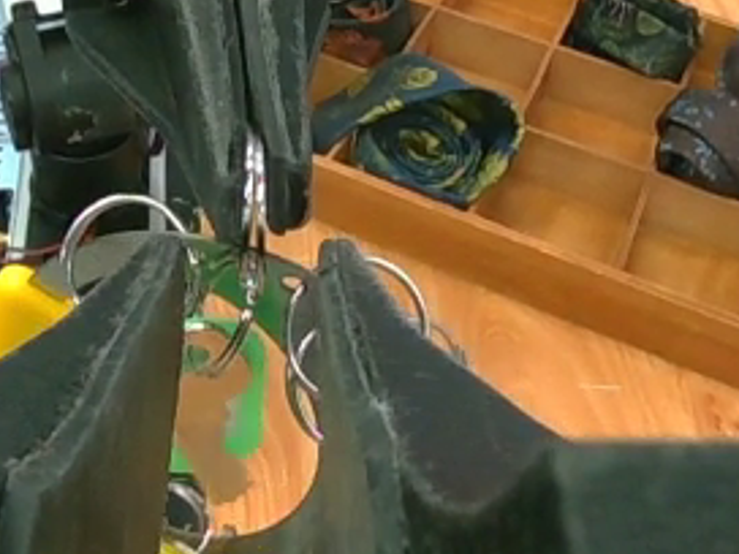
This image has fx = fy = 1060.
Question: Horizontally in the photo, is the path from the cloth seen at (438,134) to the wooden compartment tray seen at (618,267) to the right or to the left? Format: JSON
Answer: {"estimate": "right"}

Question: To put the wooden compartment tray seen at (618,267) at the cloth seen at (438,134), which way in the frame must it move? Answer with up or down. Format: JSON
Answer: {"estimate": "up"}

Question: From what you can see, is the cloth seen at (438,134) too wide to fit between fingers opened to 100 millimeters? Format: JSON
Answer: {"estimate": false}

